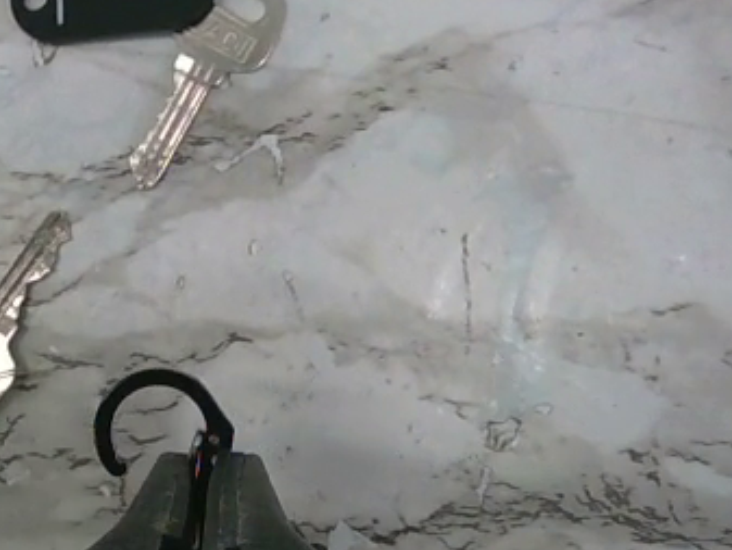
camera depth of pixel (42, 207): 19.5 centimetres
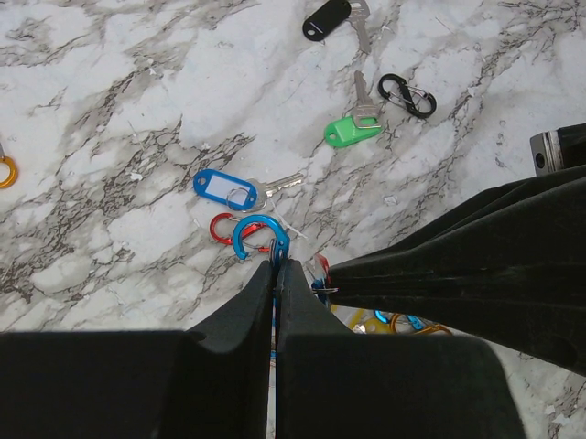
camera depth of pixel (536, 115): 30.2 centimetres
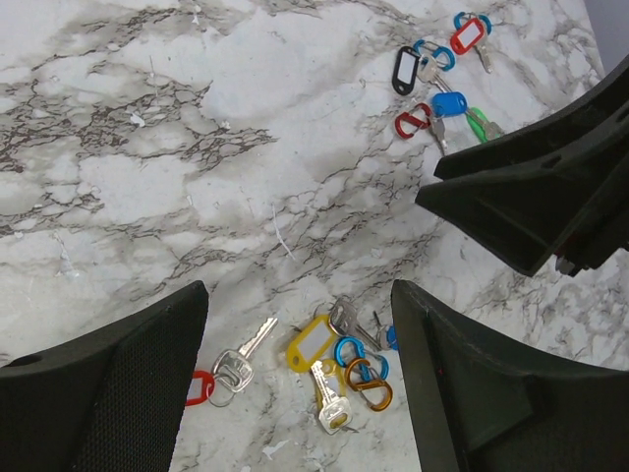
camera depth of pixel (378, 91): 33.5 centimetres
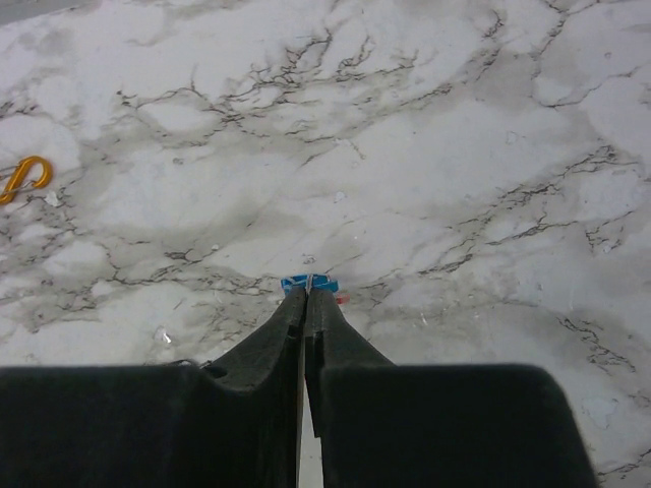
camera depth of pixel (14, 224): 26.3 centimetres
